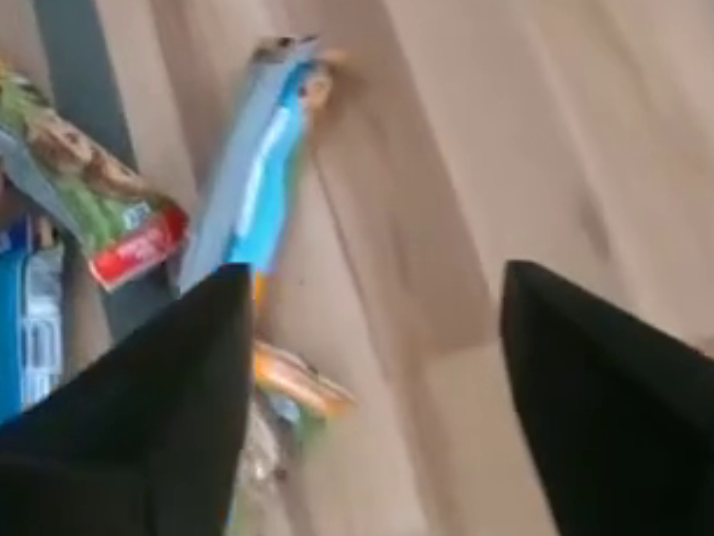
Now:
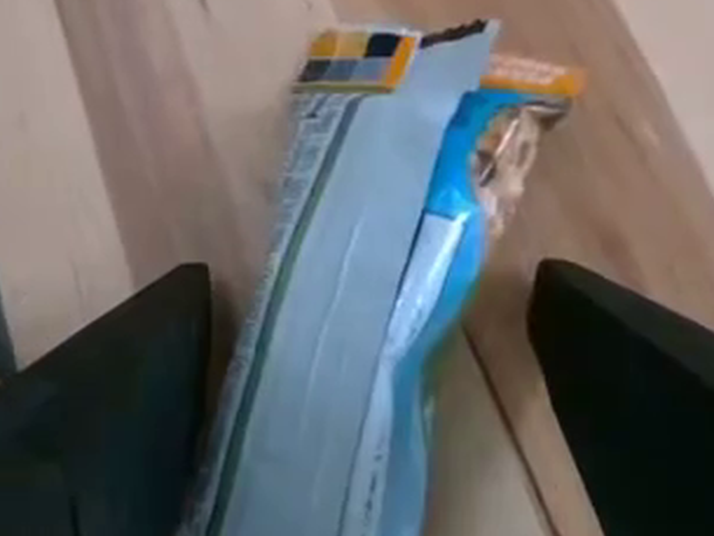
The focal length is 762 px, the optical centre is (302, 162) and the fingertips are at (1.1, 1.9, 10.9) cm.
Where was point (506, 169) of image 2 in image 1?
[311, 93]
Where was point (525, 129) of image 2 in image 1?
[321, 77]
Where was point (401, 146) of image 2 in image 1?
[274, 82]
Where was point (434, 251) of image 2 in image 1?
[279, 120]
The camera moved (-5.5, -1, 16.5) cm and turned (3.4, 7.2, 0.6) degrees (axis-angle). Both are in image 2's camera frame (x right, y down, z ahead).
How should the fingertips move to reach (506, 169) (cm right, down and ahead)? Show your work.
In image 1: (311, 93)
Lens distortion: small
Without the rotation = (311, 93) rotated by (-3.4, -7.2, -0.6) degrees = (214, 139)
Shift in x = 214 − 506 = -292 px
Pixels from centre = 214 − 302 = -88 px
Depth = (focal length × move right − pixels from centre × move ahead) ÷ shift = (762 × (-5.5) − (-88) × 16.5) ÷ (-292) = (-4191 − (-1452)) ÷ (-292) = -2739 ÷ (-292) = 9.4 cm
Right of the camera = (x − centre x) × depth ÷ focal length = (506 − 302) × 9.4 ÷ 762 = 2.5 cm
Down from the camera = (y − centre y) × depth ÷ focal length = (169 − 162) × 9.4 ÷ 762 = 0.1 cm
From the fingertips = (right, down, depth) − fingertips = (2.5, 0.1, 9.4) − (1.1, 1.9, 10.9) = (1.4, -1.8, -1.5) cm
Would closing now pinch that exact spot? no
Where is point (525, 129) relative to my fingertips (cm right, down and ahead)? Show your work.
In image 1: (321, 77)
Lens distortion: small
Without the rotation = (321, 77) rotated by (-3.4, -7.2, -0.6) degrees = (224, 123)
Shift in x = 224 − 525 = -301 px
Pixels from centre = 224 − 302 = -78 px
Depth = (focal length × move right − pixels from centre × move ahead) ÷ shift = (762 × (-5.5) − (-78) × 16.5) ÷ (-301) = (-4191 − (-1287)) ÷ (-301) = -2904 ÷ (-301) = 9.6 cm
Right of the camera = (x − centre x) × depth ÷ focal length = (525 − 302) × 9.6 ÷ 762 = 2.8 cm
Down from the camera = (y − centre y) × depth ÷ focal length = (129 − 162) × 9.6 ÷ 762 = -0.4 cm
From the fingertips = (right, down, depth) − fingertips = (2.8, -0.4, 9.6) − (1.1, 1.9, 10.9) = (1.7, -2.3, -1.3) cm
Would closing now pinch that exact spot? no
